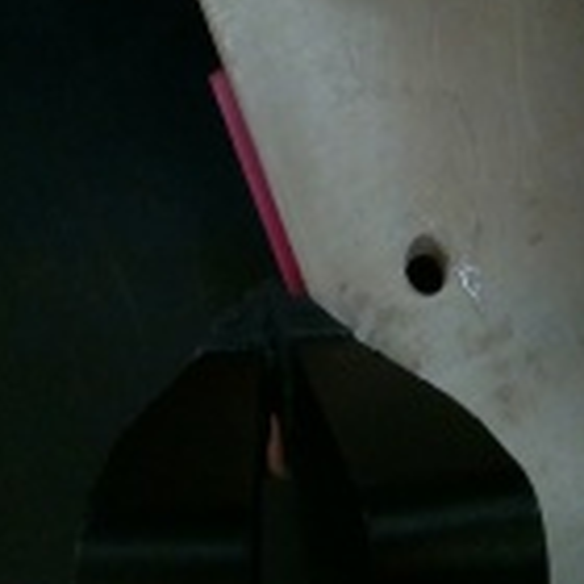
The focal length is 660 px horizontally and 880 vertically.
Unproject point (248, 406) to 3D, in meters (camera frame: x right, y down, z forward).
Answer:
(-0.006, 0.012, 0.096)

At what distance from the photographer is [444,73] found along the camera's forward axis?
0.130 metres

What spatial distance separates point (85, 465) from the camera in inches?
9.38

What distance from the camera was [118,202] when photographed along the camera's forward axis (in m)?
0.252

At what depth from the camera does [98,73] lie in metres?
0.262

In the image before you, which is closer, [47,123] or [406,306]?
[406,306]

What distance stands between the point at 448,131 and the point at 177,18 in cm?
16.6

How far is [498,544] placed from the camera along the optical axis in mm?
74

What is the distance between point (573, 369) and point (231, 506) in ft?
0.241

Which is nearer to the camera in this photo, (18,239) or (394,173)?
(394,173)

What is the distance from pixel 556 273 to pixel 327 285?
0.138ft

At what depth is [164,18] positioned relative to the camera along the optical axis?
0.263 metres

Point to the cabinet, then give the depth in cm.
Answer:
[502,89], 12.9 cm

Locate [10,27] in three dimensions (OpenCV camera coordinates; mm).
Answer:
(-120, -85, 268)

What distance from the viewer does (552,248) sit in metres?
0.124

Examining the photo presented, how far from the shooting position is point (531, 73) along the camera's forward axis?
12.9 cm

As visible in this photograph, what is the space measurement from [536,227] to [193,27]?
176 mm

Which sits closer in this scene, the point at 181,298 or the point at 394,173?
the point at 394,173
